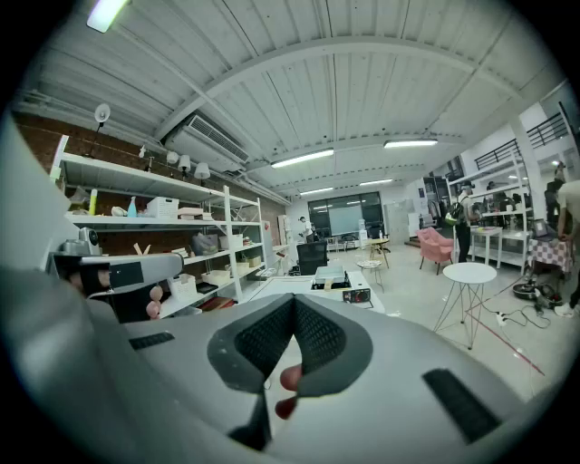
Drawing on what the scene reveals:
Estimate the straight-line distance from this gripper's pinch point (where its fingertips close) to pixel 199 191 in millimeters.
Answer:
1985

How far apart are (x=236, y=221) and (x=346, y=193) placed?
438.6 centimetres

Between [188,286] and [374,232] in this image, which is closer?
[188,286]

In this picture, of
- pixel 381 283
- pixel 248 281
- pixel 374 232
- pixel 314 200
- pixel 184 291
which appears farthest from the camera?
pixel 314 200

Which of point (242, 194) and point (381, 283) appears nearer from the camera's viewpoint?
point (381, 283)

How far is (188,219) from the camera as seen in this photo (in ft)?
4.41

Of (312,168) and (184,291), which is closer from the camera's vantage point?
(184,291)

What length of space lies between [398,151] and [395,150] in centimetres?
12.7

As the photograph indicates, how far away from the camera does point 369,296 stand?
586 millimetres

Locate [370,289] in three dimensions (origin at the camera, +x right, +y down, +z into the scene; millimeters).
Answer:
(369, 303, 589)

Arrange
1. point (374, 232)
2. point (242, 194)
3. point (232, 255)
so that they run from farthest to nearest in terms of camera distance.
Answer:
point (374, 232)
point (242, 194)
point (232, 255)

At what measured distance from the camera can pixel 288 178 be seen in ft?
14.35

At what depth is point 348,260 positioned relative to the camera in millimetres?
4143

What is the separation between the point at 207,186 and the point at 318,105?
2.47m

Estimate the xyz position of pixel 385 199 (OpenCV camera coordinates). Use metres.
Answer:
(3.616, -1.119, 4.818)

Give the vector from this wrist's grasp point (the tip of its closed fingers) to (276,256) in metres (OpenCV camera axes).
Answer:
(-0.502, 0.768, 3.675)

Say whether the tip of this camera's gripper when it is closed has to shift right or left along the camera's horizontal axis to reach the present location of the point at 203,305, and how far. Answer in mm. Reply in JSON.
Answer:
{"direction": "left", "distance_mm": 1358}

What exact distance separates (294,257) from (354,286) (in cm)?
506.6

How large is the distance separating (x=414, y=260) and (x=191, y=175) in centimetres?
544.7

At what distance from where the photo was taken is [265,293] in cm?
89.2

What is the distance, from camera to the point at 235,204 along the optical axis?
2619 mm

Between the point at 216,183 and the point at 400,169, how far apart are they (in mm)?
5417

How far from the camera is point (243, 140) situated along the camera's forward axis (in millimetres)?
2230

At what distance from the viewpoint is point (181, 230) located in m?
1.79

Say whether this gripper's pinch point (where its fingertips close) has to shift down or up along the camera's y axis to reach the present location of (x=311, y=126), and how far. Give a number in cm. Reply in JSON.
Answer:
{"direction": "up", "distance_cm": 182.7}

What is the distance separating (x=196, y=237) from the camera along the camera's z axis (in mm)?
1444

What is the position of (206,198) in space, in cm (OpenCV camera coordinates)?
(-143.2, -46.8, 195.6)
